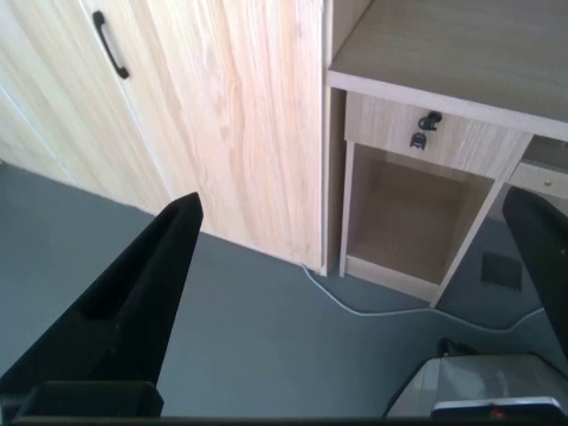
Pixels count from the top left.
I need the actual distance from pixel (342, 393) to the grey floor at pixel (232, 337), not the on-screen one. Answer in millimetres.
The distance is about 321 mm.
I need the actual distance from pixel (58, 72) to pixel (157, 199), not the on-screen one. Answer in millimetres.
The distance is about 382 mm.
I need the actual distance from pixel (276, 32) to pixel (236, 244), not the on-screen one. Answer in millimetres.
The distance is about 766 mm.
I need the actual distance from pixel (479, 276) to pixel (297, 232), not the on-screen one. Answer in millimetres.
The distance is about 573 mm.
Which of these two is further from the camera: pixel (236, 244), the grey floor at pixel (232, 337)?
Pixel (236, 244), by depth.
